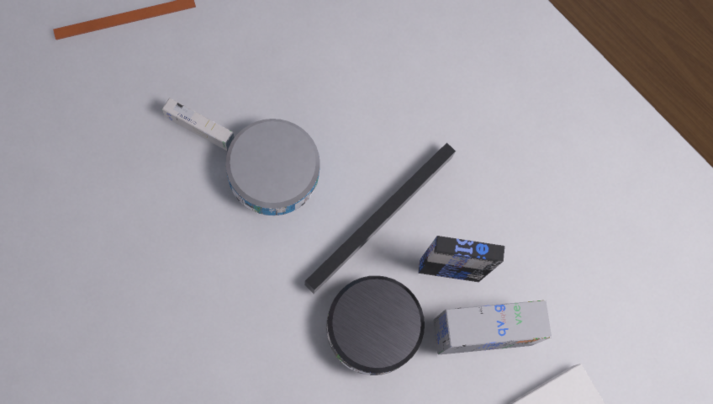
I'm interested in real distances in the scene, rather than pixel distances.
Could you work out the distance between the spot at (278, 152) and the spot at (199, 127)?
3 inches.

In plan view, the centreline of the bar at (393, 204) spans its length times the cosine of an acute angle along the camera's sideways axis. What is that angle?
45 degrees.

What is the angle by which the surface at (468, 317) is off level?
0 degrees.

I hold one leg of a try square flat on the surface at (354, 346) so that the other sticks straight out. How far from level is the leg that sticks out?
90 degrees.

